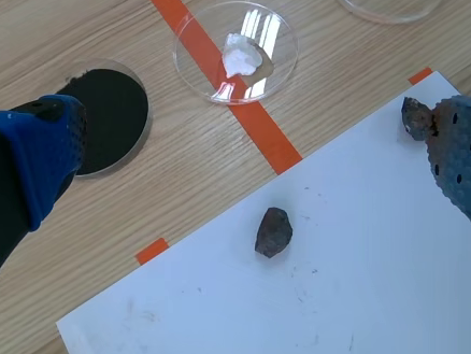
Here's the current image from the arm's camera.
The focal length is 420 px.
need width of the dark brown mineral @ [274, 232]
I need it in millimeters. Around 19 mm
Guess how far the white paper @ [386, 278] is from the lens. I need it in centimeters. Around 24.0 cm
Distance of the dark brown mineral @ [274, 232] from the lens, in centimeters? Around 23.6 cm
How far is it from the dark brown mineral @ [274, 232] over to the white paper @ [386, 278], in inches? Around 2.8 in
